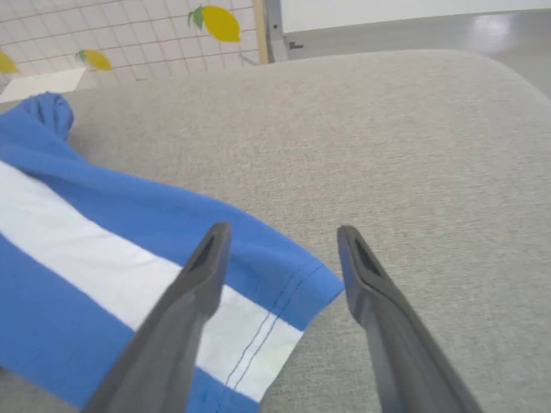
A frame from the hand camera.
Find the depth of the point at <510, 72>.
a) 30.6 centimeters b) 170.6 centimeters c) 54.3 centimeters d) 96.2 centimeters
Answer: a
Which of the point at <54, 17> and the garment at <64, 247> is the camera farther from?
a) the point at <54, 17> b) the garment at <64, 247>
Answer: a
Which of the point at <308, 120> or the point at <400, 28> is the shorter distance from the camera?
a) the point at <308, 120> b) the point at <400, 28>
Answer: a
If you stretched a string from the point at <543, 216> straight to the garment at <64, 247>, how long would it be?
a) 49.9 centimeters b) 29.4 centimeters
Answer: b
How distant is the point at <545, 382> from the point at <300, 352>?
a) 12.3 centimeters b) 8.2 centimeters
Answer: a
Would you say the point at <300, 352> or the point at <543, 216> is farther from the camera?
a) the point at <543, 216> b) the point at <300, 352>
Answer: a
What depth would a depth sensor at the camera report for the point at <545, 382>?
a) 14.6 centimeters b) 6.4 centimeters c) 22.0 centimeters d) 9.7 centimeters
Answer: a
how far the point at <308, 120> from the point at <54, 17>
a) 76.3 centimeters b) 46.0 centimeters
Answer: a
